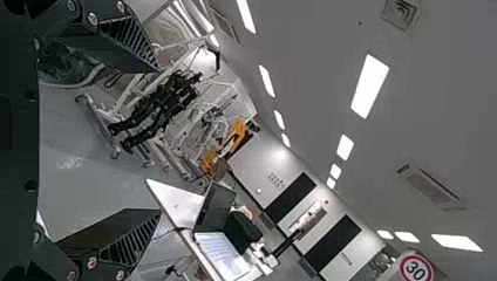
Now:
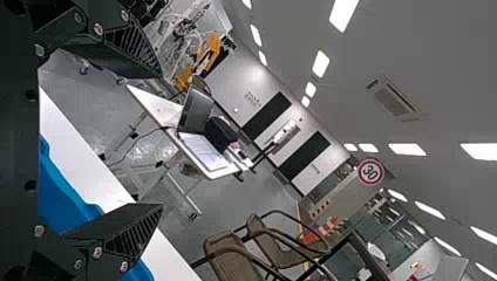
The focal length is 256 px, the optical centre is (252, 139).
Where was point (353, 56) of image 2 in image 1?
[378, 140]
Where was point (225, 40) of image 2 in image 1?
[250, 124]
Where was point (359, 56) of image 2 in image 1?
[385, 141]
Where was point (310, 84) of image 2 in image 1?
[334, 166]
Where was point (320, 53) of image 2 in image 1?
[344, 137]
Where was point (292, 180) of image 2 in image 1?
[320, 272]
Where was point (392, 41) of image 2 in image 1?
[419, 127]
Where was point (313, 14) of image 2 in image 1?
[334, 102]
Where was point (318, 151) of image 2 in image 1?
[348, 238]
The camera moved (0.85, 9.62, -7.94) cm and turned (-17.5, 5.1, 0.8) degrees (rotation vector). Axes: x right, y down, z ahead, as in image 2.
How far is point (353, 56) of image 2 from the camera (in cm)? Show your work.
In image 1: (378, 140)
Lens distortion: small
Without the rotation = (378, 140) rotated by (17.5, -5.1, -0.8) degrees = (355, 59)
Disparity in y = 59 − 56 = 3 px, too small to triangulate
Depth by eye ≈ 390.7 cm
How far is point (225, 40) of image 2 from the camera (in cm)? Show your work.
In image 1: (250, 124)
Lens distortion: small
Without the rotation = (250, 124) rotated by (17.5, -5.1, -0.8) degrees = (225, 41)
Disparity in y = 41 − 40 = 1 px, too small to triangulate
Depth by eye ≈ 705.2 cm
